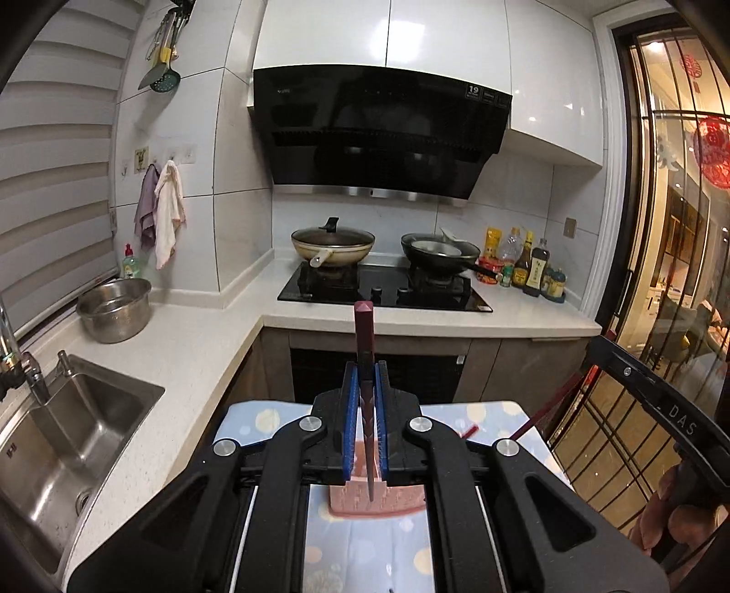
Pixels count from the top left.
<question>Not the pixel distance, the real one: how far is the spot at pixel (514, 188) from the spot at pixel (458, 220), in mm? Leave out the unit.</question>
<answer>364</answer>
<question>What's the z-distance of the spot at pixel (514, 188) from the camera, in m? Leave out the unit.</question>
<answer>1.210</answer>
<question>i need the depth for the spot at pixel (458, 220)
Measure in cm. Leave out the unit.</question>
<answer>127.6</answer>
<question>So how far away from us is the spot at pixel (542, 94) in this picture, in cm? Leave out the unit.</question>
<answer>68.7</answer>
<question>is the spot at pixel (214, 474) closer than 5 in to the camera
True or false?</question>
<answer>True</answer>
